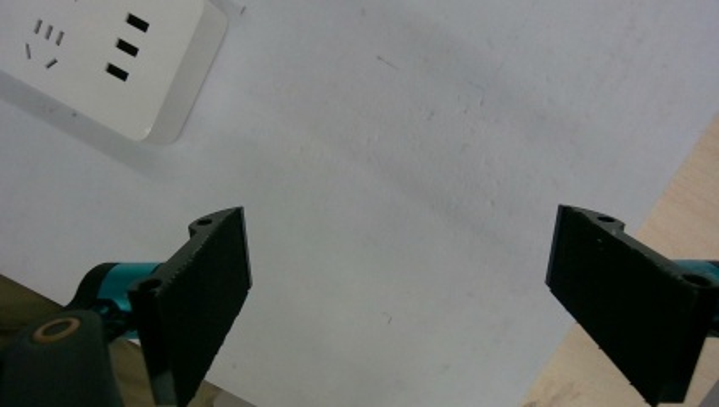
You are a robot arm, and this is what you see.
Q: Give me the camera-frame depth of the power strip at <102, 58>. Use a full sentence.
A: In camera coordinates, the power strip at <102, 58> has a depth of 19.3 centimetres.
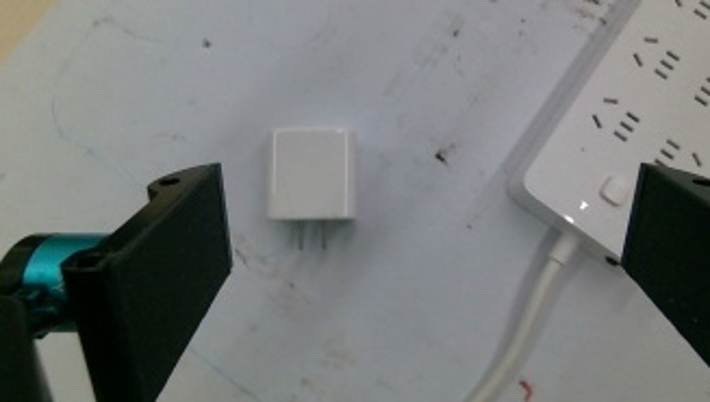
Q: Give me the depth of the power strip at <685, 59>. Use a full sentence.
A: In camera coordinates, the power strip at <685, 59> has a depth of 23.8 centimetres.
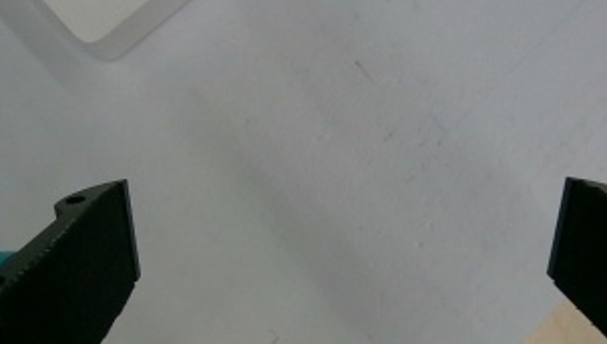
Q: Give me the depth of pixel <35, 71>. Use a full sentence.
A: In camera coordinates, pixel <35, 71> has a depth of 22.6 centimetres.
